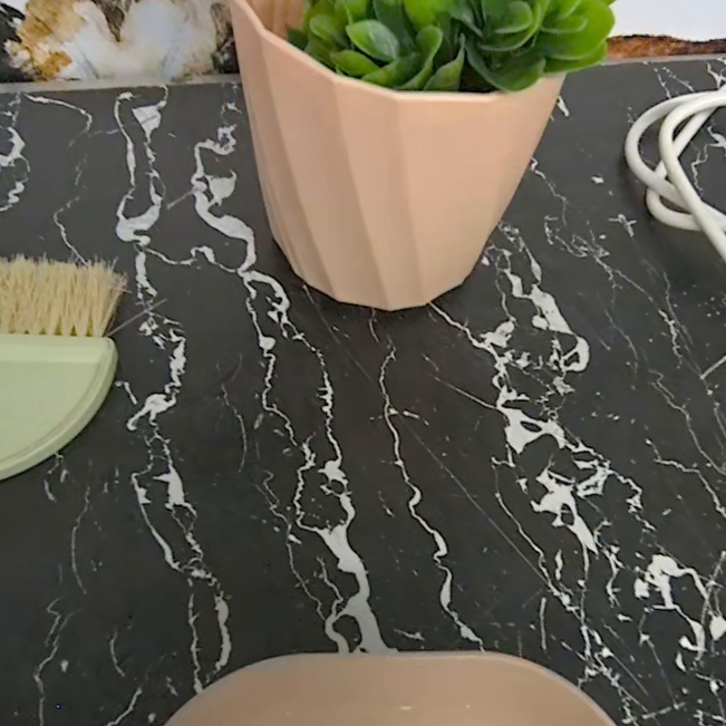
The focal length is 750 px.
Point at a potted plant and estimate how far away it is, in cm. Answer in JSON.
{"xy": [420, 7], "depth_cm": 25.1}
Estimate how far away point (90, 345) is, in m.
0.318
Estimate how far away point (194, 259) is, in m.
0.362
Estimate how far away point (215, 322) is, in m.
0.345
